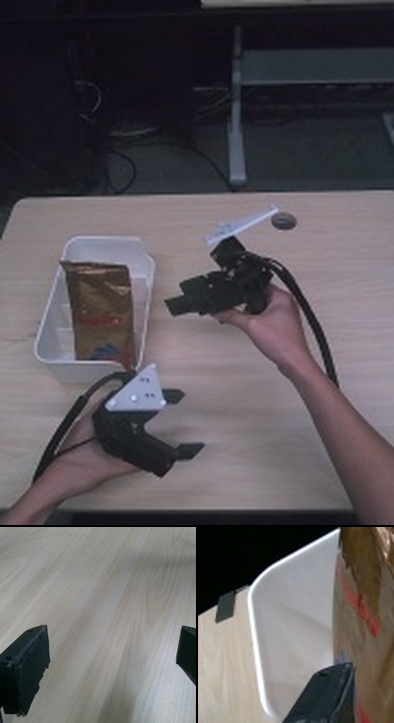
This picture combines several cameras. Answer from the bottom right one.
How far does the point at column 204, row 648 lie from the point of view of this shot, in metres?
0.447 m from the camera.

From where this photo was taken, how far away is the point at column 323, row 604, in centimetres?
The point at column 323, row 604 sits about 31.0 cm away.

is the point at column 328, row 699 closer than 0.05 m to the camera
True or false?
false

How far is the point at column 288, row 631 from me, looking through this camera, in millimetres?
It's 295 mm away.

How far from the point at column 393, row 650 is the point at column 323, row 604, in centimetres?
Looks like 13.7 cm.

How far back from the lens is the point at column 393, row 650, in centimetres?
17.7 cm.

